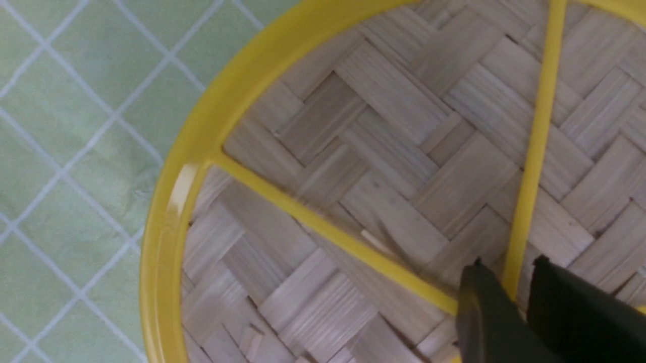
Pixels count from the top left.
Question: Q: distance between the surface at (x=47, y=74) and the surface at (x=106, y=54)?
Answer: around 0.034 m

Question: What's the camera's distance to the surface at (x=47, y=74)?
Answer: around 0.233 m

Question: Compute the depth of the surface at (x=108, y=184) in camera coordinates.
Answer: around 0.234 m

